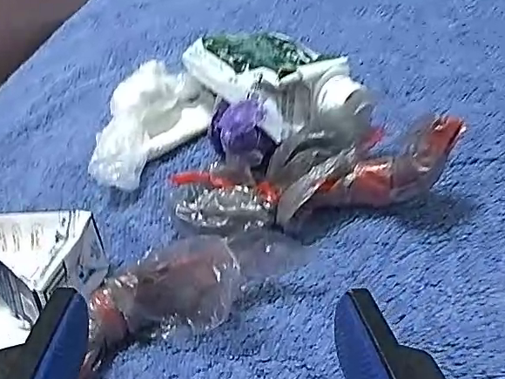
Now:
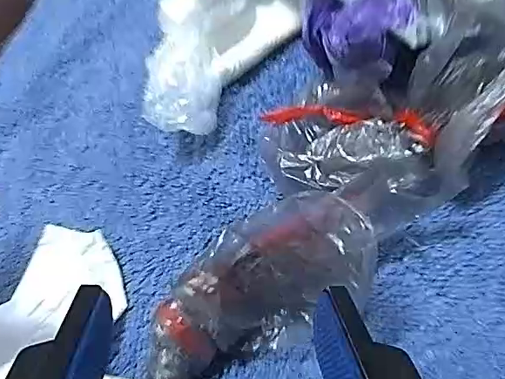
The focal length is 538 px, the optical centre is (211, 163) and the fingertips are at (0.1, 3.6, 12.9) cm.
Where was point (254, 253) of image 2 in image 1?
[166, 269]
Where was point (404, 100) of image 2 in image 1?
[264, 175]
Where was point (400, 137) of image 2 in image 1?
[257, 198]
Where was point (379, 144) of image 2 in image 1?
[242, 201]
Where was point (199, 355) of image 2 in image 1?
[114, 330]
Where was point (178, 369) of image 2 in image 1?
[96, 336]
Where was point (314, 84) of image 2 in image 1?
[211, 163]
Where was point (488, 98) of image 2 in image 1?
[313, 174]
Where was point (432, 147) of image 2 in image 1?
[276, 205]
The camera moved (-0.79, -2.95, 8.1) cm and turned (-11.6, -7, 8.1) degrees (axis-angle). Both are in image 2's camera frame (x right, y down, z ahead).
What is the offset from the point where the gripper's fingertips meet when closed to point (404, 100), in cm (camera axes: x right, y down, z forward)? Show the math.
Match in image 1: (264, 175)
Lens distortion: too large to triangulate
Depth by eye ≈ 15.6 cm
Right of the camera ≈ 5.9 cm
Down from the camera ≈ -1.9 cm
Offset = (right, down, depth) − fingertips = (5.9, -1.9, 15.6) − (0.1, 3.6, 12.9) = (5.8, -5.5, 2.7) cm
Between the fingers? no
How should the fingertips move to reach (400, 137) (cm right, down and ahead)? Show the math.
Match in image 1: (257, 198)
Lens distortion: too large to triangulate
Depth by eye ≈ 15.1 cm
Right of the camera ≈ 5.6 cm
Down from the camera ≈ -0.8 cm
Offset = (right, down, depth) − fingertips = (5.6, -0.8, 15.1) − (0.1, 3.6, 12.9) = (5.5, -4.4, 2.2) cm
Between the fingers? no
